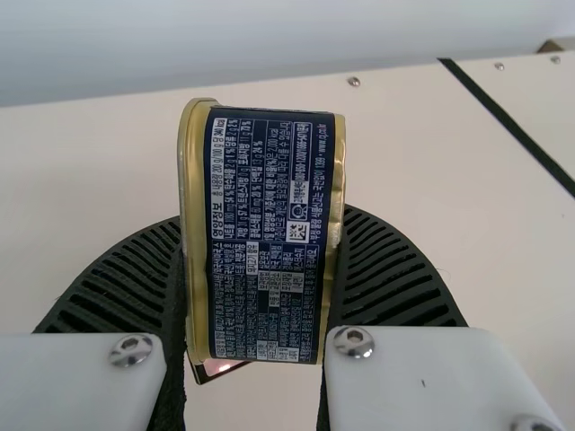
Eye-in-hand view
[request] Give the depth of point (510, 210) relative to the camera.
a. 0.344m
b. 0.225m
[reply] a. 0.344m
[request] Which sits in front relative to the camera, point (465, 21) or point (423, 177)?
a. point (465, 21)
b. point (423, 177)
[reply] b. point (423, 177)
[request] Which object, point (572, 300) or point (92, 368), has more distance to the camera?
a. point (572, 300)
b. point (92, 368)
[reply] a. point (572, 300)
